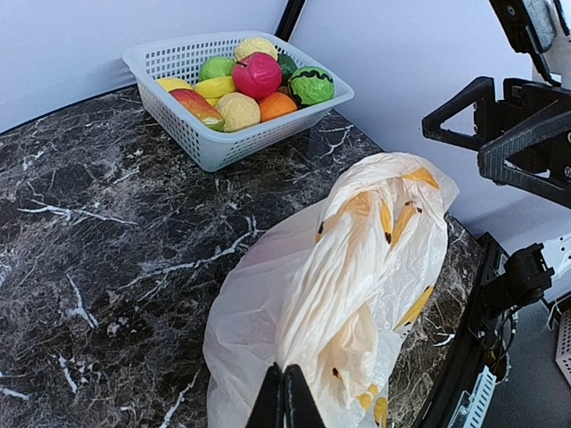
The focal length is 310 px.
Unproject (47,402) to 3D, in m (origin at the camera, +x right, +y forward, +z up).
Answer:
(-0.221, 0.196, -0.180)

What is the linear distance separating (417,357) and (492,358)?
19.0 cm

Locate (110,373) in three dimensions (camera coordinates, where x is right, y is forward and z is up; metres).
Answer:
(-0.164, 0.240, -0.154)

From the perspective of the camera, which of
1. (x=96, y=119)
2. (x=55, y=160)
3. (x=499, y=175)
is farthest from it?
(x=96, y=119)

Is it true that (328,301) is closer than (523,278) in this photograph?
Yes

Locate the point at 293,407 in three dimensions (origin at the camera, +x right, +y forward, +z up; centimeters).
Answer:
(0.4, 6.6, -4.8)

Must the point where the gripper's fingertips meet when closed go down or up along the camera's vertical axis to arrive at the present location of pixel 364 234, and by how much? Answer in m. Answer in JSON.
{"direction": "up", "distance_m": 0.045}

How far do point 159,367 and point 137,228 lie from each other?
6.53 inches

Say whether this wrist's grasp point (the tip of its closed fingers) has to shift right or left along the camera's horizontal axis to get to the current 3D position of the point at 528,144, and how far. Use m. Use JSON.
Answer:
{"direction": "right", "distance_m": 0.132}

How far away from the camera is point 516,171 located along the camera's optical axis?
0.432 feet

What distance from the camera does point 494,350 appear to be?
40.7 cm

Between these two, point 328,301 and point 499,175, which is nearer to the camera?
point 328,301

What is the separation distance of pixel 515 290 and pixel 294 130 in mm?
464

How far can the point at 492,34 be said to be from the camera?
0.425 metres

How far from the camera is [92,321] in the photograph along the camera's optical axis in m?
0.263

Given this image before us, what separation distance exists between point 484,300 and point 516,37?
1.518 feet

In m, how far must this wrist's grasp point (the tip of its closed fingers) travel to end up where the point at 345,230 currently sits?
0.070

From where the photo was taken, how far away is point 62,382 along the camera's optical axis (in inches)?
8.43

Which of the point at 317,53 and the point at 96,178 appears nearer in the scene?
the point at 96,178

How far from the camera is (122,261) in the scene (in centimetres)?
31.3

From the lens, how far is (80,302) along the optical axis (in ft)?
0.882

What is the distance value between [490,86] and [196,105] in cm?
33.4

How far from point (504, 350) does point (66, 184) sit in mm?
752

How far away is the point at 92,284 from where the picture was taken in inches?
11.20

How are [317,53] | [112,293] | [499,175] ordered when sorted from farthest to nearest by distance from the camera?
[317,53] → [112,293] → [499,175]

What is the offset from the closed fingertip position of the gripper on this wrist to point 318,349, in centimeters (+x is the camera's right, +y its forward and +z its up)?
(1.2, 0.5, 0.8)

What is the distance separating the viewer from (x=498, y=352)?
1.333 feet
